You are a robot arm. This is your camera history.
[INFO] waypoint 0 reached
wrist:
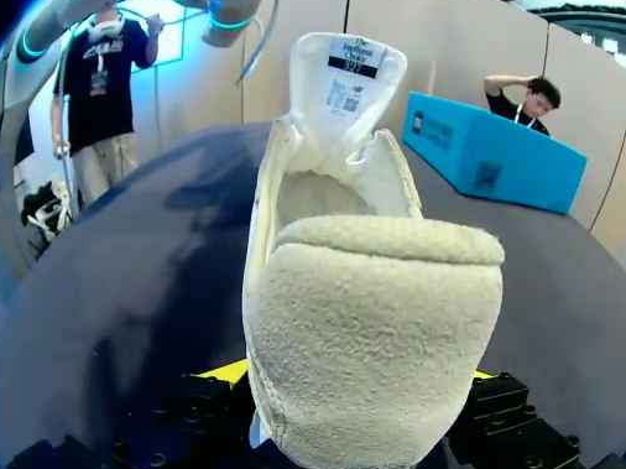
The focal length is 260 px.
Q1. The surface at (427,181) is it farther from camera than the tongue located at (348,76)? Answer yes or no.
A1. yes

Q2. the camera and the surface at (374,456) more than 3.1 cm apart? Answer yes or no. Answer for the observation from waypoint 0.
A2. yes

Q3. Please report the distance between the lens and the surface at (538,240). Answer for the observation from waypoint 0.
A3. 25.9 cm

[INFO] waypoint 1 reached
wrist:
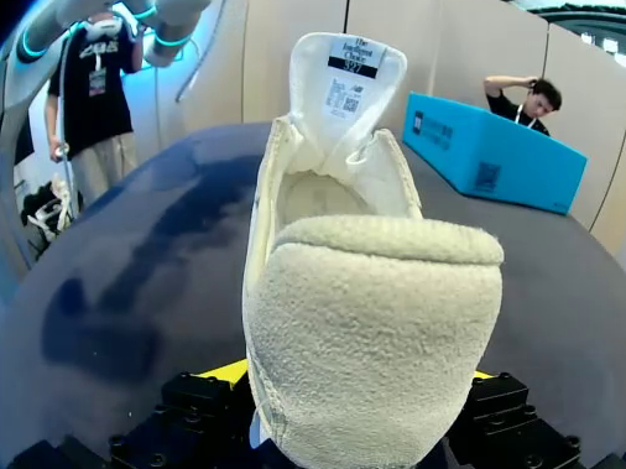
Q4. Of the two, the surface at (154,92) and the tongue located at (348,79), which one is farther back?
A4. the surface at (154,92)

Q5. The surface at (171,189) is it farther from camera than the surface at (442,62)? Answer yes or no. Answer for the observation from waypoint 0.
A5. no

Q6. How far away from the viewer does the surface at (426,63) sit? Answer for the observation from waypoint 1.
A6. 135.0 cm

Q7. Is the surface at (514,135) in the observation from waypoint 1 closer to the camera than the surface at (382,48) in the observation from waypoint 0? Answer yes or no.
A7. no

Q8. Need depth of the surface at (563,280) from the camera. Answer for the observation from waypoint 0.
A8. 19.1 cm

